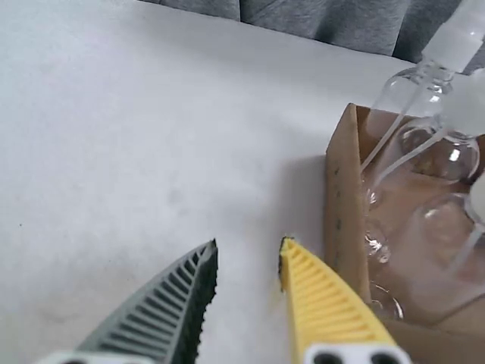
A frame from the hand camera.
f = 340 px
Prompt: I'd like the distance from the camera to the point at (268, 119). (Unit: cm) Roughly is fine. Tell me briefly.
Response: The range from the camera to the point at (268, 119) is 34 cm.

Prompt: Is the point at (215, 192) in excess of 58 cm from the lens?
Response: no

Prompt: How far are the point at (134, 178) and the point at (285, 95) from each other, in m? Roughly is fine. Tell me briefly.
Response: Straight-line distance, the point at (134, 178) to the point at (285, 95): 0.19 m.

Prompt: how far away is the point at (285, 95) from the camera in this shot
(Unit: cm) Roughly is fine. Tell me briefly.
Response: In camera coordinates, the point at (285, 95) has a depth of 37 cm.

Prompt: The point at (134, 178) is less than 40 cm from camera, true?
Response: yes

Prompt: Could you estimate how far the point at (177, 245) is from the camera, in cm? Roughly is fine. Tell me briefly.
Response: The camera sees the point at (177, 245) at a depth of 24 cm.

